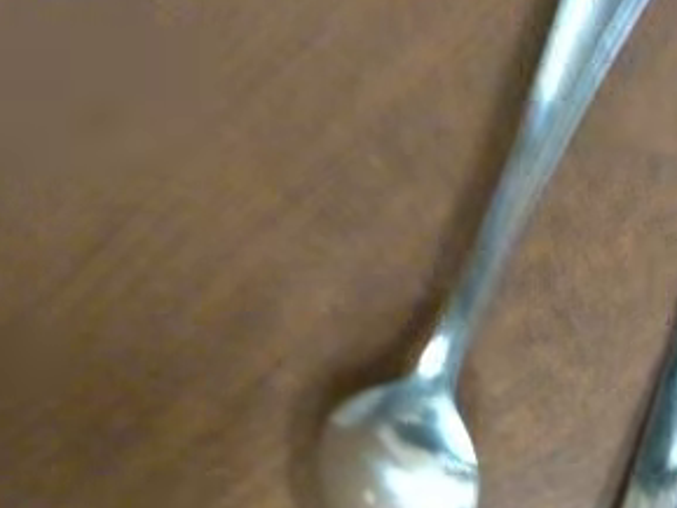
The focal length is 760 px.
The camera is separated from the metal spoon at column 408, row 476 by 7.3 in.
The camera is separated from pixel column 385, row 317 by 7.4 in.
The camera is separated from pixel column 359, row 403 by 7.5 in.
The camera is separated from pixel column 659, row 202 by 6.4 in.
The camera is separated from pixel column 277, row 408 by 8.0 in.
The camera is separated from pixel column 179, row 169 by 8.1 in.
